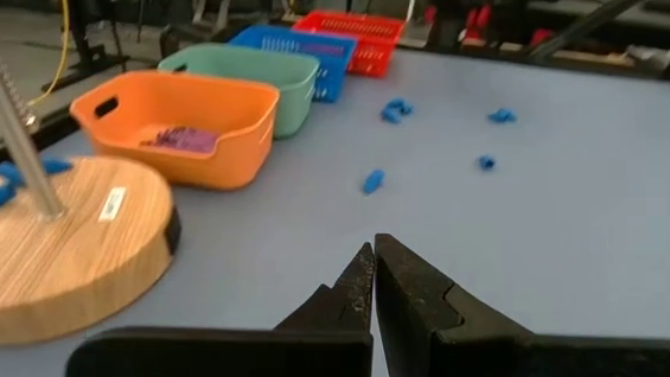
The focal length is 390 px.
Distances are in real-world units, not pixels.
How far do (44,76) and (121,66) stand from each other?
0.466 meters

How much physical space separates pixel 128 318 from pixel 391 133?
307 mm

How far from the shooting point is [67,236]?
8.63 inches

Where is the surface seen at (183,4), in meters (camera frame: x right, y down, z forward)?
(-1.352, -1.640, 3.356)

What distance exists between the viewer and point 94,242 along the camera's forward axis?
218 mm

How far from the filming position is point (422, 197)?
0.334 metres

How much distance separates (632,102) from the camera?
547 mm

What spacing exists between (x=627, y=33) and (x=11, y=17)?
15.657 feet

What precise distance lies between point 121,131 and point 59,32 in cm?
387.7

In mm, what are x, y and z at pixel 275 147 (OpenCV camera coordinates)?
(-60, -41, 385)

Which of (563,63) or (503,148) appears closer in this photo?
(503,148)

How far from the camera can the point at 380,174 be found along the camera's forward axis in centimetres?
34.0

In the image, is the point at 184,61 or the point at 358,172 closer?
the point at 358,172

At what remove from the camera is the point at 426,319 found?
6.2 cm

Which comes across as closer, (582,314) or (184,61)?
(582,314)

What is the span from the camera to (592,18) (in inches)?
22.96

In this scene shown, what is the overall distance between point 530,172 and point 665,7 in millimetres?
720

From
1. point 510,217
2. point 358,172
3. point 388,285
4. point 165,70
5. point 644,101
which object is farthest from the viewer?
point 644,101

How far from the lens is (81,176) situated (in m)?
0.267

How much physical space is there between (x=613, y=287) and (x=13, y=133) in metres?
0.378

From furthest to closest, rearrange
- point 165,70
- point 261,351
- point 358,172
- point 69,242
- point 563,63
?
point 563,63, point 165,70, point 358,172, point 69,242, point 261,351

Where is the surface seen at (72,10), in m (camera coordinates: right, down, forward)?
(-1.696, -1.154, 2.416)

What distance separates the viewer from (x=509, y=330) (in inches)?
2.25
